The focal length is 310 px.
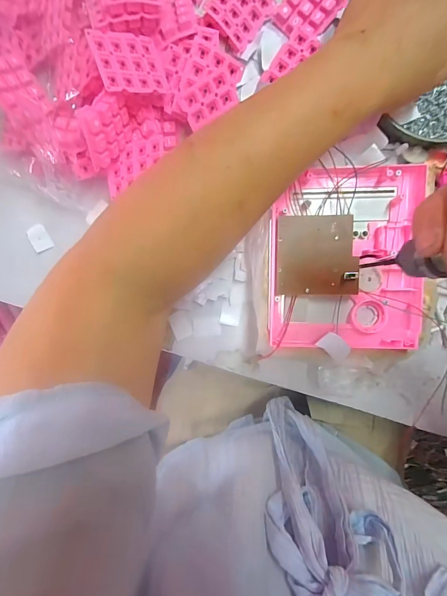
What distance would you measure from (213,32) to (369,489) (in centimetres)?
42.4

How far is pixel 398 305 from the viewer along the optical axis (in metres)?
0.296

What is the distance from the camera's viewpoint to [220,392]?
1.282 ft

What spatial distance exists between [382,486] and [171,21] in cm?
44.1

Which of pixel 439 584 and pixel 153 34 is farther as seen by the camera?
pixel 153 34

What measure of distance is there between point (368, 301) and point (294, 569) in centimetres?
21.8

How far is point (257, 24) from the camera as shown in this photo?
321 millimetres

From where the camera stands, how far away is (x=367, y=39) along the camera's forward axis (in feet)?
0.726

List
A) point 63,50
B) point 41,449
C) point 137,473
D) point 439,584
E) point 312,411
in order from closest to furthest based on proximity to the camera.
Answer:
point 41,449 < point 137,473 < point 439,584 < point 63,50 < point 312,411

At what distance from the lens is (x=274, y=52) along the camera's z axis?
31.7 centimetres

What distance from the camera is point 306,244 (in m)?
0.296

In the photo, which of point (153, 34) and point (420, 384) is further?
point (420, 384)

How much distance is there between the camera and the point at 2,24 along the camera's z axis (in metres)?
0.306

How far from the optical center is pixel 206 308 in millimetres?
334

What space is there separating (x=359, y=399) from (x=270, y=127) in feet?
0.916

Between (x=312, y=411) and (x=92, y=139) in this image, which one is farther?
(x=312, y=411)

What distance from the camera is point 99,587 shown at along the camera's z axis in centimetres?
11.5

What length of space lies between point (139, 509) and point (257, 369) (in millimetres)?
214

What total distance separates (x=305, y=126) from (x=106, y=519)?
23.7 cm

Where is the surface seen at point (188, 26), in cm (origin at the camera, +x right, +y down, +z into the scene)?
(-3.3, -24.5, 29.7)

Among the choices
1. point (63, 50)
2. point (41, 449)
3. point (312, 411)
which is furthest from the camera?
point (312, 411)

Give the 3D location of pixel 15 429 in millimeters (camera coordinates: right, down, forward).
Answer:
(-85, 54, 119)

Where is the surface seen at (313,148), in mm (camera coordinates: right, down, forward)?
(60, -98, 216)
